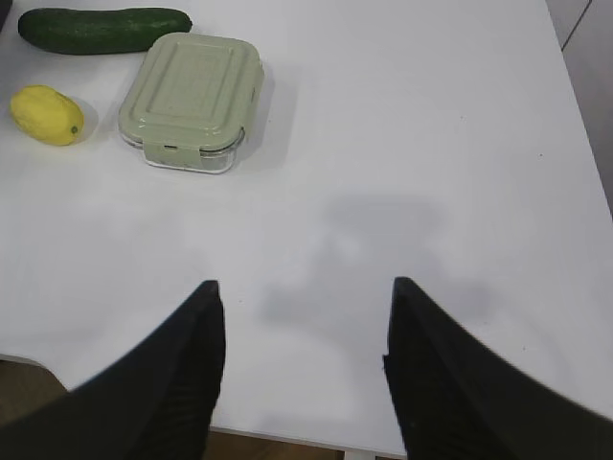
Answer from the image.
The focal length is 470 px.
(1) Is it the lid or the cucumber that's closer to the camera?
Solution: the lid
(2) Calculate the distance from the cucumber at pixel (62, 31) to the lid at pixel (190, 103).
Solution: 0.193 m
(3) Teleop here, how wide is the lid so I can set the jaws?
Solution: 0.106 m
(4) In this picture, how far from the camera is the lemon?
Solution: 0.405 m
